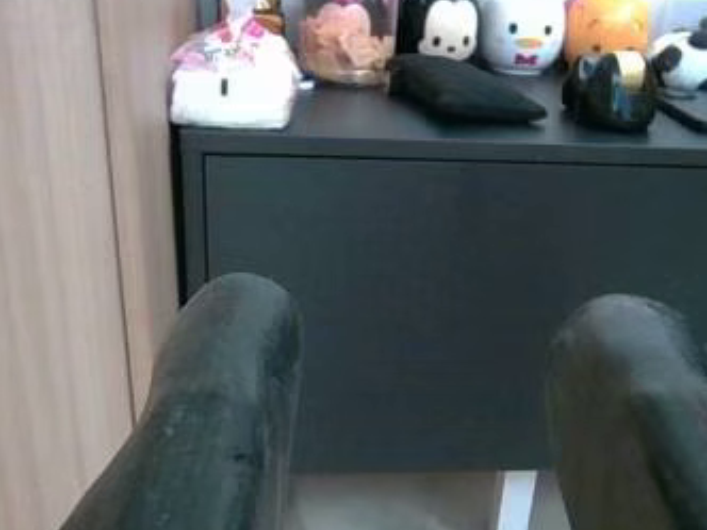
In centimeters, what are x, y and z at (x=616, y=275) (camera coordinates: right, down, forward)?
(24.4, 1.1, 79.4)

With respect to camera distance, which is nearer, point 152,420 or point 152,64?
point 152,420

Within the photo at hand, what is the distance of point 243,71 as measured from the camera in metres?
0.697

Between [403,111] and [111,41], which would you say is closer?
[111,41]

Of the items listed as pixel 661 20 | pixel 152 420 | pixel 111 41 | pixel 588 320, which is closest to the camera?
pixel 152 420

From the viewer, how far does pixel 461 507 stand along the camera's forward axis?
114.1cm

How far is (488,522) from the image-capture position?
3.661 feet

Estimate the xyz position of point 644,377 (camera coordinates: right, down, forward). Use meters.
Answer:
(0.026, 0.010, 0.077)

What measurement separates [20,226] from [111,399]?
0.136 meters

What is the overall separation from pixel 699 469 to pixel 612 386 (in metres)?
0.017

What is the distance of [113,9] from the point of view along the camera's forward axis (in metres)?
0.503

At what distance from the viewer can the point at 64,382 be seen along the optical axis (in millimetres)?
588

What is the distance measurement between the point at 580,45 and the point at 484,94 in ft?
0.927

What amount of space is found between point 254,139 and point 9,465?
0.312 m

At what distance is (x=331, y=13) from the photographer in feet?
2.907

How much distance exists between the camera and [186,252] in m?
0.735

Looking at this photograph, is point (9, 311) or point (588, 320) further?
point (9, 311)

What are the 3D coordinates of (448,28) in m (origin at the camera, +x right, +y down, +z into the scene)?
(0.106, -0.263, 0.970)

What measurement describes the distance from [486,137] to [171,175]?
0.894ft

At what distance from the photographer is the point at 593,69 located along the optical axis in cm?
80.0

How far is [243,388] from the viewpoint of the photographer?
74 mm

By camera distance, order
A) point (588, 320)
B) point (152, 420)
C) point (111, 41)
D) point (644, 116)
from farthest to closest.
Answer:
point (644, 116) → point (111, 41) → point (588, 320) → point (152, 420)

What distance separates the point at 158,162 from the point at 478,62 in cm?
50.0
